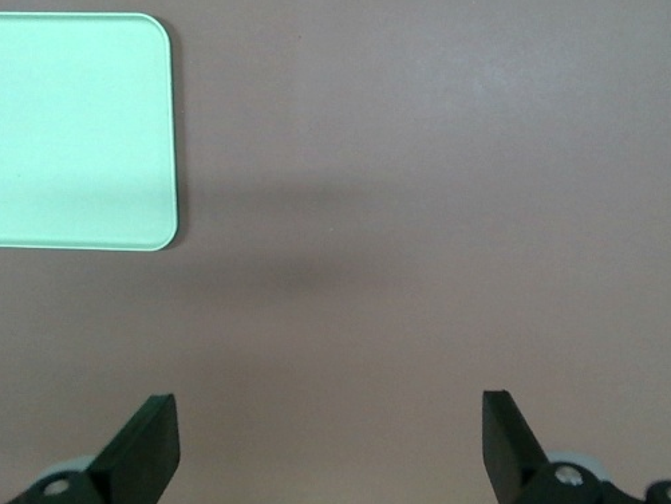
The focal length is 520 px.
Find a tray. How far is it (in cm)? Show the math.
Pixel: (54, 114)
Opposite edges: (54, 14), (54, 247)
Apparent span = 247 − 14 = 233 px
Real span ≈ 26.7 cm
Depth = focal length × real span / apparent span = 520 × 26.7 / 233 = 59.6 cm
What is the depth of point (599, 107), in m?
0.563
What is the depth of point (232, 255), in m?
0.611
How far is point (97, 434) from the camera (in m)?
0.657
